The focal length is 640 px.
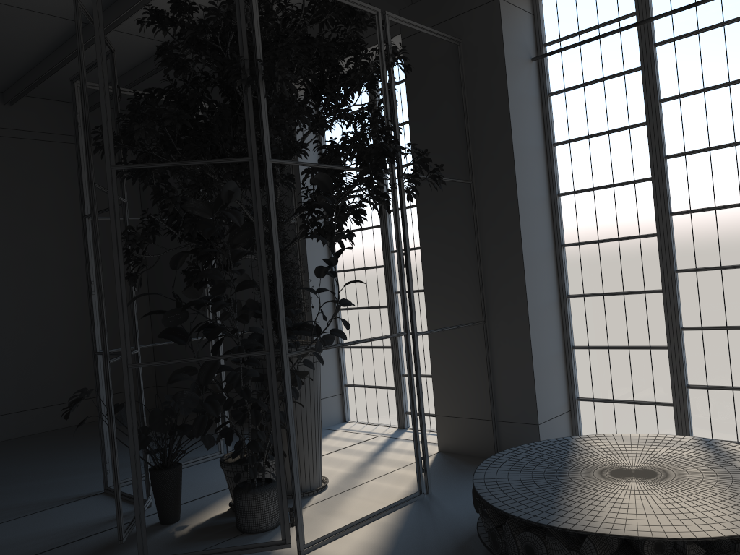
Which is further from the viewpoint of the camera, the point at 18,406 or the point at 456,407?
the point at 18,406

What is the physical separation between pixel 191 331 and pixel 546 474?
251cm

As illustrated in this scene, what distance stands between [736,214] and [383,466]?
127 inches

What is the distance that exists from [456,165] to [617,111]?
1.29 m

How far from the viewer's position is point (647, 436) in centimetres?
407

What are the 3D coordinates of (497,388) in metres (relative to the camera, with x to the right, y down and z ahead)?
(1.02, 0.89, 5.13)

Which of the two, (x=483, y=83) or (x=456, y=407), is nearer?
(x=483, y=83)

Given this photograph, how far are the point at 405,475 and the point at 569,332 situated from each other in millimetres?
1763

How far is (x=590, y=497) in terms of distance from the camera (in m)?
3.10

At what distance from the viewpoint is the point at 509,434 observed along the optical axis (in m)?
5.08

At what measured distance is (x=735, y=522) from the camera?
8.79ft

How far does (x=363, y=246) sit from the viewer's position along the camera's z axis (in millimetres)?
6847

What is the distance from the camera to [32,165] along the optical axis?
327 inches

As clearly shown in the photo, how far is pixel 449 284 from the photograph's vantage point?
17.7 ft

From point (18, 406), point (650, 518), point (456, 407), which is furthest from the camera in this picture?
point (18, 406)

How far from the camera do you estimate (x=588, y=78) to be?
16.7 feet

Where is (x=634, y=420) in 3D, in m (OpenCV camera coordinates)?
(2.05, 1.11, 4.97)

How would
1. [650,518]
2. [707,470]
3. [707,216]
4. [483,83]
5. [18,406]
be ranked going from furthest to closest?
[18,406] → [483,83] → [707,216] → [707,470] → [650,518]

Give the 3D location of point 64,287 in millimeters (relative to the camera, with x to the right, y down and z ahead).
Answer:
(-4035, 129, 8470)

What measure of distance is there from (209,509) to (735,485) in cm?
333

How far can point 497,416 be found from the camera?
514cm

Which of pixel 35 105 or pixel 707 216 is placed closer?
pixel 707 216

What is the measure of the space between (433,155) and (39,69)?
4824 millimetres
